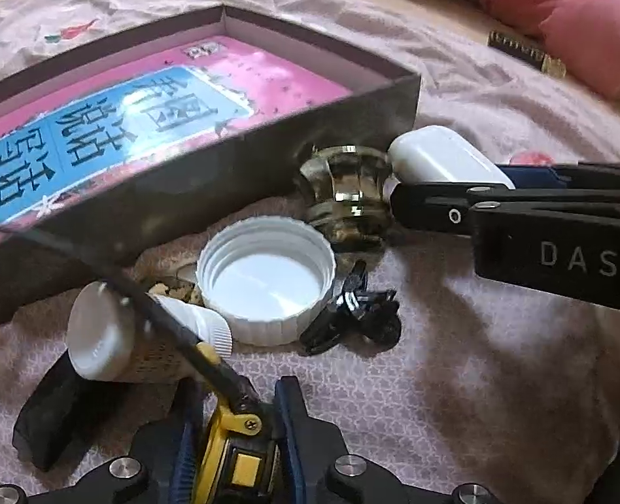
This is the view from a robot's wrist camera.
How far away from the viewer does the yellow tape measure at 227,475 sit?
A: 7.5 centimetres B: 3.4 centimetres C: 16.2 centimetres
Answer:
A: 7.5 centimetres
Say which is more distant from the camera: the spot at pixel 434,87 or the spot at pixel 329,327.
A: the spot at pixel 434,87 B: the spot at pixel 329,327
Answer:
A: the spot at pixel 434,87
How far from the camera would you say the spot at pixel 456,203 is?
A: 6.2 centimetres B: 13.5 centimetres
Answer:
B: 13.5 centimetres
